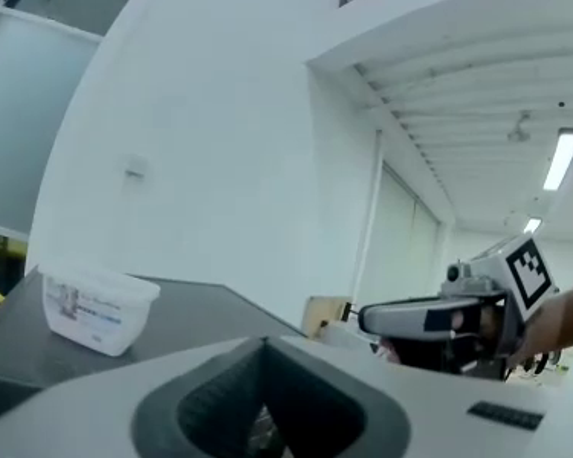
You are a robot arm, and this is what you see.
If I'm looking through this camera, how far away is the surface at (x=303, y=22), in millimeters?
approximately 1432 millimeters

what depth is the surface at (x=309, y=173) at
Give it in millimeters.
approximately 1603 millimeters

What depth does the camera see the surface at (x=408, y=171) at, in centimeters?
approximately 297.9 centimeters

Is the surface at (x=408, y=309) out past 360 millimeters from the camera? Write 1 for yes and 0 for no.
0

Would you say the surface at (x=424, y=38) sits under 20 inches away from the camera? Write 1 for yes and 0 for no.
0

